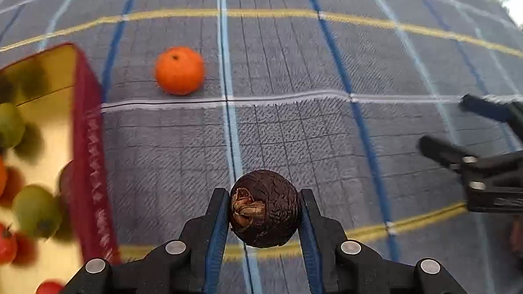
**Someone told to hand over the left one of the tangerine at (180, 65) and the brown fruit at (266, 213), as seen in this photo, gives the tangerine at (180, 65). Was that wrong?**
no

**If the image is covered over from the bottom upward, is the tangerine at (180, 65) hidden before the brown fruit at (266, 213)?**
no

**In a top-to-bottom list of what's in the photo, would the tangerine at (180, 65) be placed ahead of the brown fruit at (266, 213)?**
yes

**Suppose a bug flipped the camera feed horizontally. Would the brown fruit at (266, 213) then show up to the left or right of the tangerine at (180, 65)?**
left

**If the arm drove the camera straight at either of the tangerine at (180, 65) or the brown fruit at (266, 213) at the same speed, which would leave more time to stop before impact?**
the tangerine

